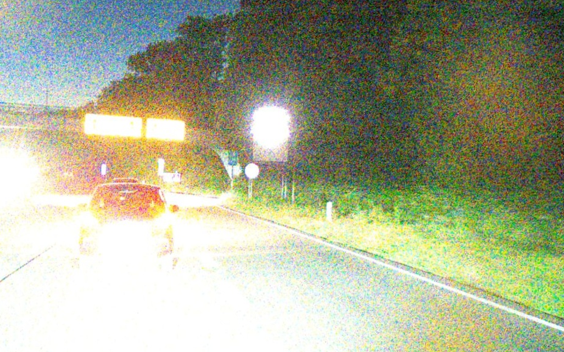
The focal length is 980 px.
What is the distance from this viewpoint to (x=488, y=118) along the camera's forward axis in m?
24.1

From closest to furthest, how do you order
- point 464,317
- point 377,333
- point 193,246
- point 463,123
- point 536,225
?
point 377,333, point 464,317, point 536,225, point 193,246, point 463,123

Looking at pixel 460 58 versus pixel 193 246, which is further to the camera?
pixel 460 58

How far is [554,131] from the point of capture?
2288cm

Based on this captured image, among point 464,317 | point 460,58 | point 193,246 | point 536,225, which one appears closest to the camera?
point 464,317

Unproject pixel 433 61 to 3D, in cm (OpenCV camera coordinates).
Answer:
(425, -307, 2827)

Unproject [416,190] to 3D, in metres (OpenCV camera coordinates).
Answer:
(4.13, 0.42, 30.97)

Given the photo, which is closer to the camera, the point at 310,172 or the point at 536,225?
the point at 536,225

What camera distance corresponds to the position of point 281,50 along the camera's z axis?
154 feet

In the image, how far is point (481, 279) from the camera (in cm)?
1669

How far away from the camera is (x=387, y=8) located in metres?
34.6

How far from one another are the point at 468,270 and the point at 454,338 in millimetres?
7131

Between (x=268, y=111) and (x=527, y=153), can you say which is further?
(x=268, y=111)

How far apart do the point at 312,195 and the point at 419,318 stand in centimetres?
3988

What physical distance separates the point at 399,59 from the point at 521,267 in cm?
1329

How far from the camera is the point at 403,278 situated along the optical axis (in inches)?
664

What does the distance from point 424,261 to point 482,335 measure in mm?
9102

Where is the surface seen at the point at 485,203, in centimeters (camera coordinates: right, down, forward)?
(512, 66, 2544)

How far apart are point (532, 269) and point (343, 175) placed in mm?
26369

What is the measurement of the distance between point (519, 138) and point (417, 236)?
11.1ft

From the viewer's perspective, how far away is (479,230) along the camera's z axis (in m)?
21.9

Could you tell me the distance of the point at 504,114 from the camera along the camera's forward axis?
78.0 ft

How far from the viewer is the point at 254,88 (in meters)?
60.1
